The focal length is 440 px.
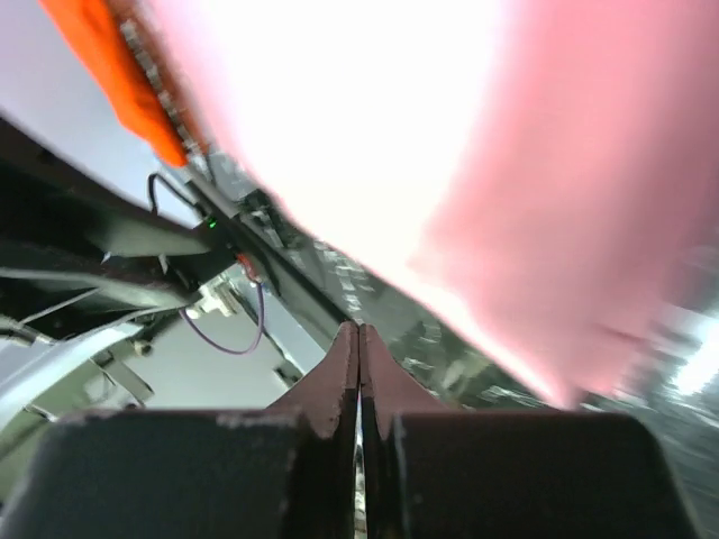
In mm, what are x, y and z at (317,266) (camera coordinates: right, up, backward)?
(-35, 6, -329)

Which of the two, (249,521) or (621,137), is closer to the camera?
(249,521)

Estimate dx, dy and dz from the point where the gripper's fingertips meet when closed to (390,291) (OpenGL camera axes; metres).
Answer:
(0.016, 0.010, -0.086)

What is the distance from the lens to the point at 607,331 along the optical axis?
0.12 metres

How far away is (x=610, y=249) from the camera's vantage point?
0.338 feet

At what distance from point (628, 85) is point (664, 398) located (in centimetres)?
8.6

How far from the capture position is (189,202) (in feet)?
1.89

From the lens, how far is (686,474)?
130 mm

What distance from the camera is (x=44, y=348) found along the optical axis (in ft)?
1.46

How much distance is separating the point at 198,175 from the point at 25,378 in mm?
274

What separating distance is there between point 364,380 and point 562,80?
0.242 feet

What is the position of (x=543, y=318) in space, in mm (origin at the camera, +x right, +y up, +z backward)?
(57, -14, -141)

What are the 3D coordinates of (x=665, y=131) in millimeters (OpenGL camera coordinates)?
(54, 26, -78)

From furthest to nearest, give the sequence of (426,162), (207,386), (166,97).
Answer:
1. (207,386)
2. (166,97)
3. (426,162)

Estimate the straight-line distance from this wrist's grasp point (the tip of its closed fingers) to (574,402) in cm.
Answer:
8.0

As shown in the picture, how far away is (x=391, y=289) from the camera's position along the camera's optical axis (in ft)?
0.77

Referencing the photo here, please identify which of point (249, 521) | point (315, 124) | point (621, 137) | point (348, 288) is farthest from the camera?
point (348, 288)

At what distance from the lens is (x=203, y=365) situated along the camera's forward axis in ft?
5.27

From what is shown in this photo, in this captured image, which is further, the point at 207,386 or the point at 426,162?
the point at 207,386

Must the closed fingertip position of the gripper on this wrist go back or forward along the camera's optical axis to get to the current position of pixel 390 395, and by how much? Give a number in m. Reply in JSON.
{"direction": "back", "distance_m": 0.064}

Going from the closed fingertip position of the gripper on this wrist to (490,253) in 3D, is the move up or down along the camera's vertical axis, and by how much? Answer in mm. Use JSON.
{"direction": "up", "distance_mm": 26}

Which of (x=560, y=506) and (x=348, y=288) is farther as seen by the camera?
(x=348, y=288)

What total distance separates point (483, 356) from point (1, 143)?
0.23 metres

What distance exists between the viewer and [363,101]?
0.15 m

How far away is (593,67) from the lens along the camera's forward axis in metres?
0.08

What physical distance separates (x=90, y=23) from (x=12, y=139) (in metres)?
0.24

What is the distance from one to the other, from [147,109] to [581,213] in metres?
0.44
